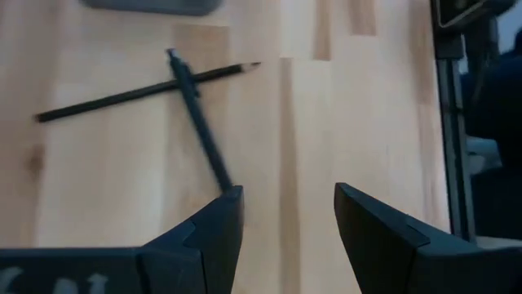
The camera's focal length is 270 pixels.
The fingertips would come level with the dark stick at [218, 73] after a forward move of 13.9 cm.
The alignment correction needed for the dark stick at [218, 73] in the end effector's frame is 5.0 cm to the left and 3.9 cm up.
